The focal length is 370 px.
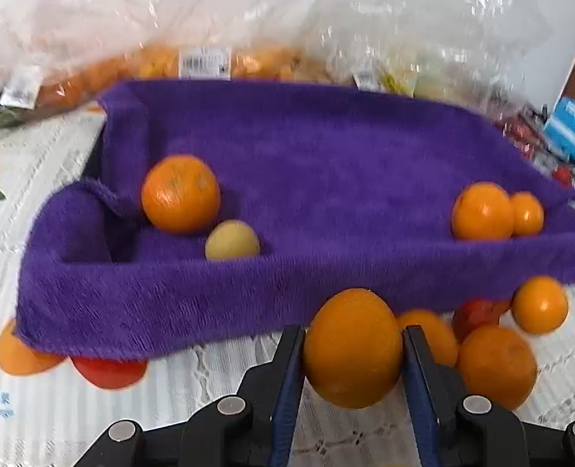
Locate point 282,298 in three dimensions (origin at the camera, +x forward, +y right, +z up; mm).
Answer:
(146, -2, -26)

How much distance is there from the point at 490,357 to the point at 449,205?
0.146 m

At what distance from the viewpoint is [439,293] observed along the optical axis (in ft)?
0.551

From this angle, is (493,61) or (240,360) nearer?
(240,360)

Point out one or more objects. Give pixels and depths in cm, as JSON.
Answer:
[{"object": "purple towel", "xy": [322, 210], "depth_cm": 22.3}, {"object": "bigger orange", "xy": [180, 194], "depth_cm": 17.4}, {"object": "pale yellowish fruit", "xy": [233, 240], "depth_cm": 16.5}]

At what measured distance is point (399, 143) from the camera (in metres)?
0.313

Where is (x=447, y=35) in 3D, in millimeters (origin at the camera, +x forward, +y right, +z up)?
(285, 142, 189)

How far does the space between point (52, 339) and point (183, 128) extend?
189 millimetres

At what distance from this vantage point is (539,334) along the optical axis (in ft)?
0.539

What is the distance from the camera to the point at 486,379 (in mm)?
123

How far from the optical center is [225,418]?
0.246 feet

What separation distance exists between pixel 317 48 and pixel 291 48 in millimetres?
36

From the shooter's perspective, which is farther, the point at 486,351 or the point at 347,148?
the point at 347,148

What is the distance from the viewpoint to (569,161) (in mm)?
345

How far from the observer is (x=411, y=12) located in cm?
27.4

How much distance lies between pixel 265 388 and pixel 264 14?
31.7cm

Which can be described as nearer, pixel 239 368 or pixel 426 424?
pixel 426 424

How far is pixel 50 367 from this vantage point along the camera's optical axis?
5.06 inches
